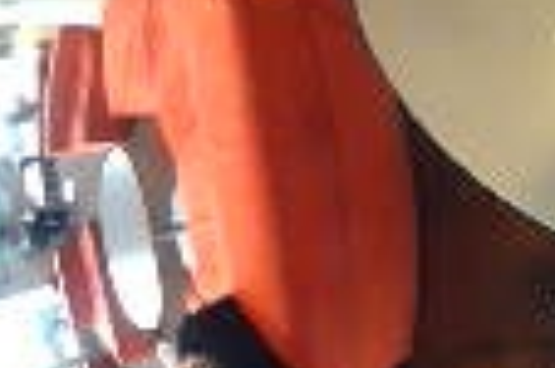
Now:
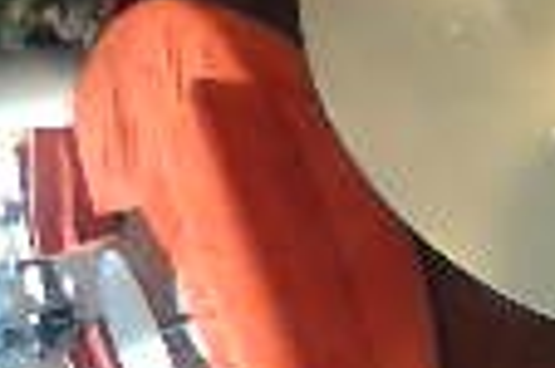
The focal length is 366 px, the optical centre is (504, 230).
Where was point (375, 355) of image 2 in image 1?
[355, 276]
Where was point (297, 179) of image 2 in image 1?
[312, 90]
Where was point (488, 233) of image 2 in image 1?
[481, 125]
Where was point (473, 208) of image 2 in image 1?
[472, 100]
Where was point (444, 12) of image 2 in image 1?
out of view
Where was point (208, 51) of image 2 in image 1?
out of view
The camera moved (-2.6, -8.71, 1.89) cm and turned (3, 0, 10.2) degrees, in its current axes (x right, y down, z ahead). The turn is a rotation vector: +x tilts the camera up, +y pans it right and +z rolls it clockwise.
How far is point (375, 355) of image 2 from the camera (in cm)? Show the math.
Match in image 1: (355, 276)
Lens distortion: too large to triangulate
Depth ≈ 87.5 cm
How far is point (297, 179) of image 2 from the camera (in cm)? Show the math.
Match in image 1: (312, 90)
Lens distortion: too large to triangulate
Depth ≈ 77.2 cm
